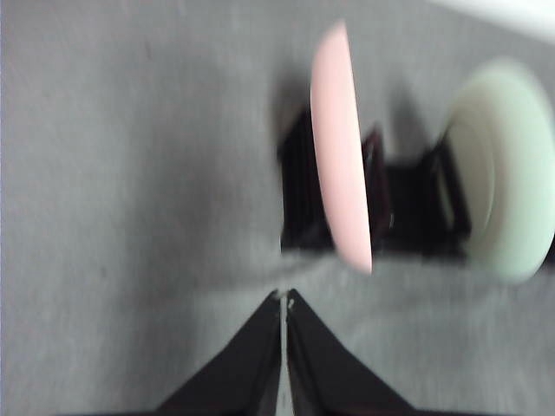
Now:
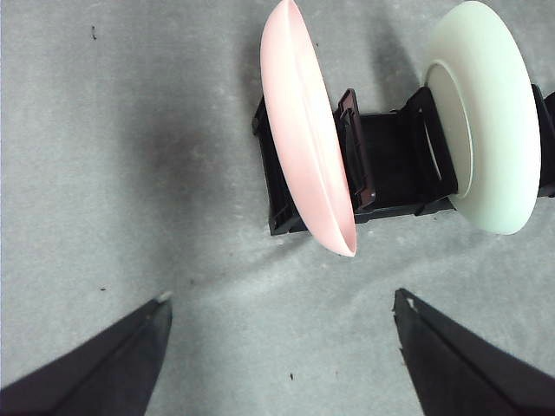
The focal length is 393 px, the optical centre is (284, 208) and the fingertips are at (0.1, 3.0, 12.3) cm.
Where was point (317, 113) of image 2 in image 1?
[356, 133]
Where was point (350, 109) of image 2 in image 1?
[374, 147]
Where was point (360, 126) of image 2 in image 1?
[381, 164]
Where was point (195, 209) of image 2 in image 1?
[211, 216]
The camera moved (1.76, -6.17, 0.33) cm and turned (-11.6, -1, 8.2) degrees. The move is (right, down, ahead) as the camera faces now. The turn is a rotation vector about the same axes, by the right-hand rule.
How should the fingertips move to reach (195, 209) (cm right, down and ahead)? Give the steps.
Same point in image 1: (211, 216)
Lens distortion: small
Corrected for the turn = (211, 216) rotated by (11.6, 1, -8.2) degrees = (213, 146)
Parallax in y = 146 - 209 = -63 px
Pixels from centre = 146 - 208 = -62 px
Depth = (focal length * move down - pixels from centre * move ahead) / parallax = (393 * (-6.17) - (-62) * 0.33) / (-63) = (-2424.81 - (-20.46)) / (-63) = -2404.35 / (-63) = 38.2 cm
Right of the camera = (x - centre x) * depth / focal length = (195 - 284) * 38.2 / 393 = -8.7 cm
Down from the camera = (y - centre y) * depth / focal length = (209 - 208) * 38.2 / 393 = 0.1 cm
Offset = (right, down, depth) - fingertips = (-8.7, 0.1, 38.2) - (0.1, 3.0, 12.3) = (-8.8, -2.9, 25.9) cm
Between the fingers? no
